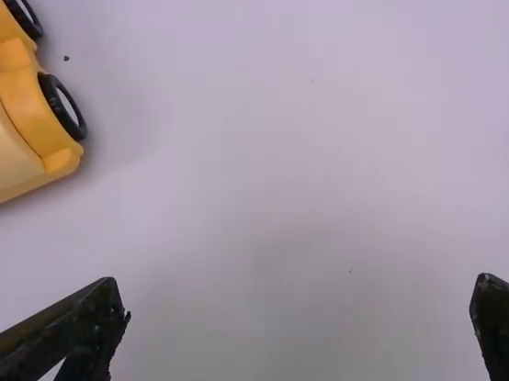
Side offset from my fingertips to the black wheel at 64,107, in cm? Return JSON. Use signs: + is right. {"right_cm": -8.3}
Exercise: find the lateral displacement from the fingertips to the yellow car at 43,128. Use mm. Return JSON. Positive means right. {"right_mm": -86}
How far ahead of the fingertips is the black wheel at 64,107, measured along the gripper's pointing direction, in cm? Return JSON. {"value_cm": 5.3}
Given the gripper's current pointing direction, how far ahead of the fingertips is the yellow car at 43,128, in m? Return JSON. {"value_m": 0.043}
